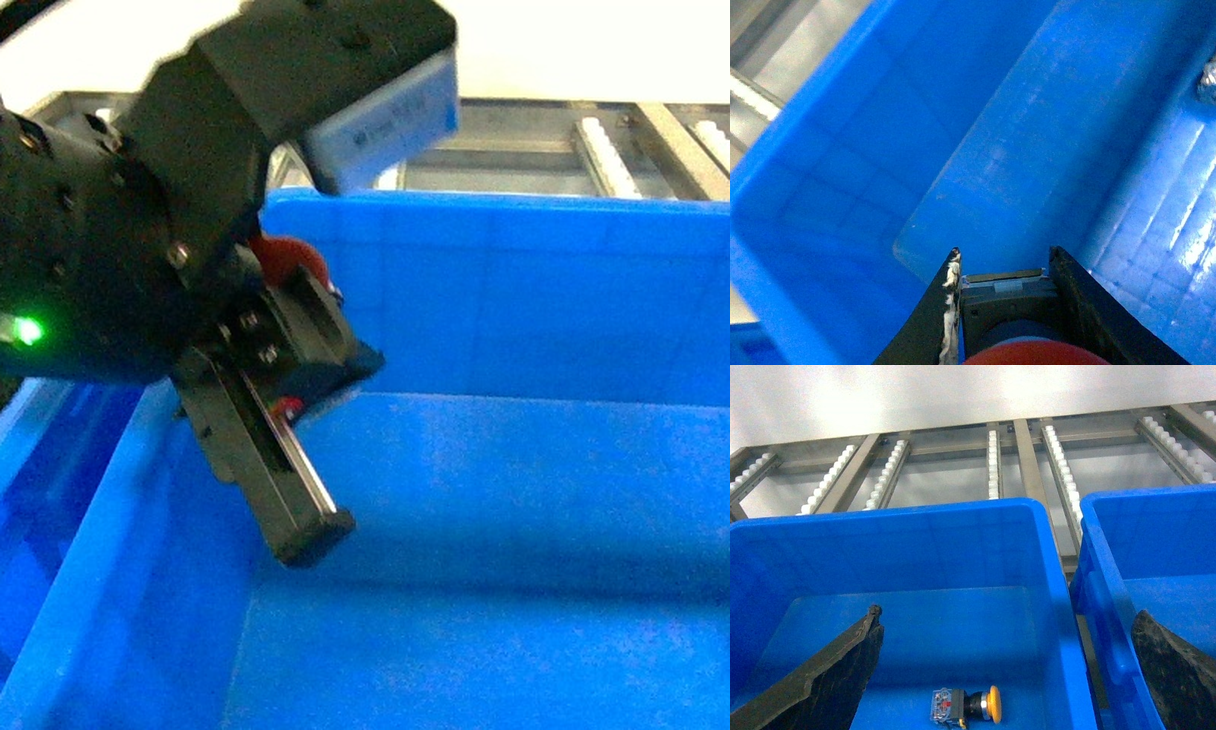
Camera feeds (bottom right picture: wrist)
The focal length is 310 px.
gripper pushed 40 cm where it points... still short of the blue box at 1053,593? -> no
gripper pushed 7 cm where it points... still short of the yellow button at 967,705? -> yes
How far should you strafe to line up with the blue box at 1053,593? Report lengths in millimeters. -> 58 mm right
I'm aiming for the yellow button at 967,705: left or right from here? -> left
